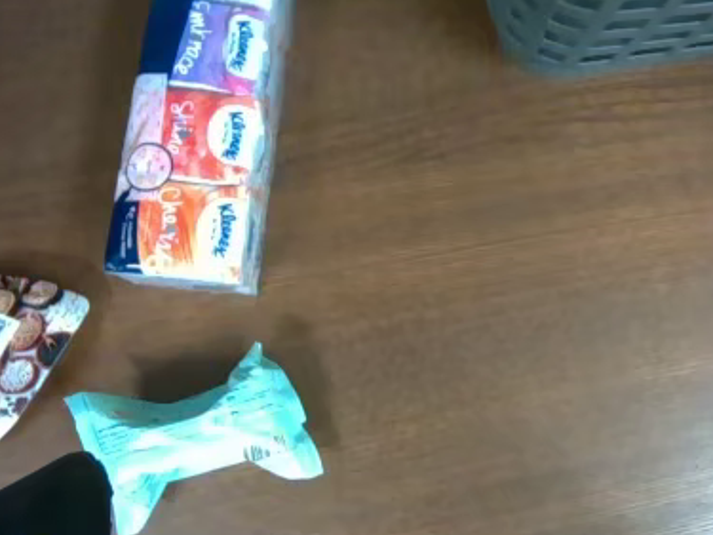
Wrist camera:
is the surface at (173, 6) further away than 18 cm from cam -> Yes.
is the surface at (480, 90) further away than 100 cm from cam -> No.
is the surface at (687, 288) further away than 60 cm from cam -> No.
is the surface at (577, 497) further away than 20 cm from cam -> Yes.
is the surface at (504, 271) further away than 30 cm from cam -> Yes.
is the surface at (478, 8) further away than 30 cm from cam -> Yes.
